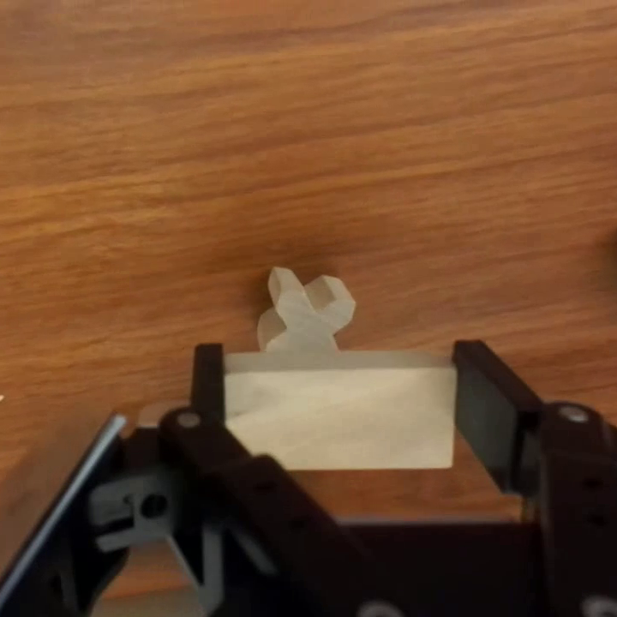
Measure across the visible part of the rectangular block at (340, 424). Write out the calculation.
Real size ≈ 3.2 cm
Opposite edges: (340, 351), (340, 469)
Size in pixels = 469 - 351 = 118 px
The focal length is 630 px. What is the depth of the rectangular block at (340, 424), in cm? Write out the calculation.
Distance from the camera = focal length * real size / size in pixels = 630 * 3.2 / 118 = 17.1 cm
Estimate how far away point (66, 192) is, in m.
0.207
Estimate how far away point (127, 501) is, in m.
0.113
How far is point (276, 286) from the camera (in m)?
0.205
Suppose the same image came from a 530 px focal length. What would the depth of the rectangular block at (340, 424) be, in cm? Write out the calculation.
Distance from the camera = focal length * real size / size in pixels = 530 * 3.2 / 118 = 14.4 cm
